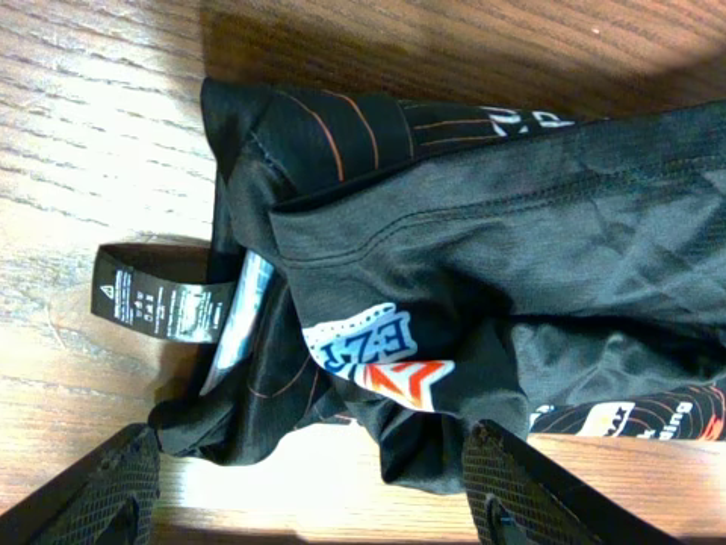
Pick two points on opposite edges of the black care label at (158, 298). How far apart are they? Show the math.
Actual size: about 4.7 cm
Edge pixels: (94, 278), (224, 319)
Size in pixels = sqrt((224 - 94)^2 + (319 - 278)^2) = 136 px
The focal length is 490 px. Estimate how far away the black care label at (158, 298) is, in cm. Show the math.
Depth = focal length * actual size / size in pixels = 490 * 4.7 / 136 = 16.9 cm
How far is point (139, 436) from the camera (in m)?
0.087
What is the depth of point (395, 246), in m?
0.141
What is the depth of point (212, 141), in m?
0.140
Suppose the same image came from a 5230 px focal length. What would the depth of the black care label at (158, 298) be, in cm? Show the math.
Depth = focal length * actual size / size in pixels = 5230 * 4.7 / 136 = 180.7 cm
